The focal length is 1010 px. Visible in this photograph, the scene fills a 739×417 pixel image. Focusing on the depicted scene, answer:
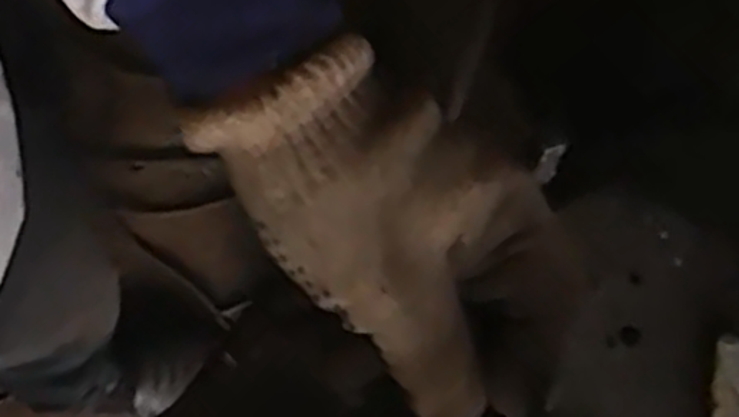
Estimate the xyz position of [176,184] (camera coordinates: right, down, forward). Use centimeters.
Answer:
(-24.6, -3.1, 127.8)

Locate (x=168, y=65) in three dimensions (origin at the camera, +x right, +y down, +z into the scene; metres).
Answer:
(-0.065, -0.046, 0.320)

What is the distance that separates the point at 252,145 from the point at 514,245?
8.8 cm

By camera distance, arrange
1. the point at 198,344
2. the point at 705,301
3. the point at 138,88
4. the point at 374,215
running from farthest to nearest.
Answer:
1. the point at 138,88
2. the point at 198,344
3. the point at 705,301
4. the point at 374,215

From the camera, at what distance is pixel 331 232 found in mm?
293

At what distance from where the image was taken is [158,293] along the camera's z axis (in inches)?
46.07

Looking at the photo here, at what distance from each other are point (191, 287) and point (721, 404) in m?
0.904

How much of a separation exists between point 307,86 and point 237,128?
2.5 centimetres

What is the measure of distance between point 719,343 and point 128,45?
100.6 cm

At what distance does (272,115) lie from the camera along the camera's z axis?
0.294 meters

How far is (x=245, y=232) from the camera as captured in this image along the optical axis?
49.00 inches

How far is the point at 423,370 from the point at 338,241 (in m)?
0.051

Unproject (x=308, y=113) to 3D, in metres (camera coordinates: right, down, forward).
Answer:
(-0.018, -0.028, 0.296)

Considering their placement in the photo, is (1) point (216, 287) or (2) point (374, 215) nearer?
(2) point (374, 215)

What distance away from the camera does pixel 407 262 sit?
29.5 cm

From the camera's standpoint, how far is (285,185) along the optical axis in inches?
11.73

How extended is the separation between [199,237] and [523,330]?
0.941 meters

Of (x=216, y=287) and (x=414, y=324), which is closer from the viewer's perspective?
(x=414, y=324)

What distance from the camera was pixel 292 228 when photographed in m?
0.298

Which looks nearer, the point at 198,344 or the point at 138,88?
the point at 198,344

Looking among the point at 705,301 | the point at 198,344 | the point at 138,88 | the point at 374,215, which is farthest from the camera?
the point at 138,88

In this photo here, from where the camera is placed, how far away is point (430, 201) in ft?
0.978

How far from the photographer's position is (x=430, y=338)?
0.304 meters
